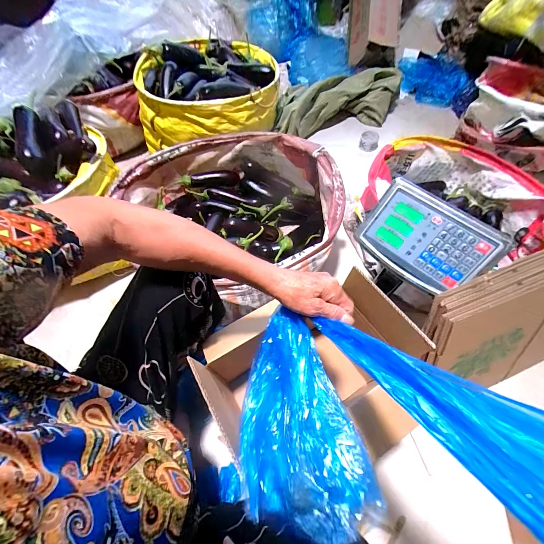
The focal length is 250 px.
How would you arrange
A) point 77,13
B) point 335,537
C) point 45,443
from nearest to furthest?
point 45,443
point 335,537
point 77,13

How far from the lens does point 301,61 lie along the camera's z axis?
1.27 metres

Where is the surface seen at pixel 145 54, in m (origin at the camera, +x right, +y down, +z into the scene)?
(-0.454, -0.782, 0.916)

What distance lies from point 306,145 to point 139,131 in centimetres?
74.5

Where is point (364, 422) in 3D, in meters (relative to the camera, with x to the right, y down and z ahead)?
(0.147, 0.239, 0.406)

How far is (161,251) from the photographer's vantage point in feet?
1.00

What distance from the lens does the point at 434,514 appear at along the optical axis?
0.57 metres

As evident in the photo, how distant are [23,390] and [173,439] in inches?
9.27

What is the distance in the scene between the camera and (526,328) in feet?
1.77

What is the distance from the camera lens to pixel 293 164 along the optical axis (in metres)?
0.84

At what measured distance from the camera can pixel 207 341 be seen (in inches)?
19.56

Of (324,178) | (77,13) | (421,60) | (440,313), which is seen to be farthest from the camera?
(421,60)

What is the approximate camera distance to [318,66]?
51.23 inches

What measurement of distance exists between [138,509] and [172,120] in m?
0.97

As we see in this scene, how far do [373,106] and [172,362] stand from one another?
4.520 feet

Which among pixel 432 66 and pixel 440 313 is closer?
pixel 440 313

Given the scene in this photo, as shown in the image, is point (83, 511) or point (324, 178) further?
point (324, 178)

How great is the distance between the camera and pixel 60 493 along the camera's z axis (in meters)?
0.21

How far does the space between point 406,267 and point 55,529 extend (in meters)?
0.60

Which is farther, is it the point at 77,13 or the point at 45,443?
the point at 77,13

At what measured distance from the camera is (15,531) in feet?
0.57

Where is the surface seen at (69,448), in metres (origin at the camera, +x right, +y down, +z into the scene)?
(-0.192, 0.167, 0.242)

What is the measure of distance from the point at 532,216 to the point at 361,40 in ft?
3.66
